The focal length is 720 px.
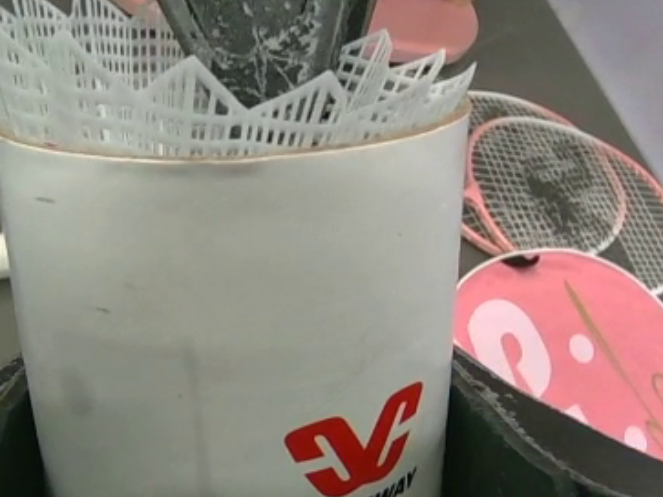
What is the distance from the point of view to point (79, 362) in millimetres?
82

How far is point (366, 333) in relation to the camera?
0.271 ft

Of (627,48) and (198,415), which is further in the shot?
(627,48)

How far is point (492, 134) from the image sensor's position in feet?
2.209

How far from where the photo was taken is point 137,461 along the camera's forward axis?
0.083 m

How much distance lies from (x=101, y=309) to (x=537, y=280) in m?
0.499

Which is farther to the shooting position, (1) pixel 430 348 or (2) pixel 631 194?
(2) pixel 631 194

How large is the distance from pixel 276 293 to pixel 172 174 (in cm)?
1.7

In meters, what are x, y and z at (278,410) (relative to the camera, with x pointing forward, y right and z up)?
(0.081, -0.006, -0.018)

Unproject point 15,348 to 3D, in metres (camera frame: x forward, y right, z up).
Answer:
(0.389, -0.178, -0.056)

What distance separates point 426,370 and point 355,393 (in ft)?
0.044

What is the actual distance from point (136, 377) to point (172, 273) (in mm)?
14

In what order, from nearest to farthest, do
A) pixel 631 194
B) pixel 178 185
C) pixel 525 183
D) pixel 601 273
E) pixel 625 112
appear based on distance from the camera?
1. pixel 178 185
2. pixel 601 273
3. pixel 525 183
4. pixel 631 194
5. pixel 625 112

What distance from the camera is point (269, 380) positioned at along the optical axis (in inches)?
3.11

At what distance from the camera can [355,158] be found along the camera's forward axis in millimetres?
74

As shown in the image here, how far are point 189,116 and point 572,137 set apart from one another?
0.704 m

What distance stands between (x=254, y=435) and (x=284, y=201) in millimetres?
28

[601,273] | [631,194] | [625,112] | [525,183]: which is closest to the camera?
[601,273]

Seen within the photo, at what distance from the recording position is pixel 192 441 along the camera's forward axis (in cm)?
8.1

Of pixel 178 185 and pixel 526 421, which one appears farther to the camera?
pixel 526 421

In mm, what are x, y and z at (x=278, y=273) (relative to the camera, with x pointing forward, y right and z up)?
(75, -6, -3)

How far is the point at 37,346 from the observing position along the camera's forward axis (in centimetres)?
8.7

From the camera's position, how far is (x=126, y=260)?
0.074 meters
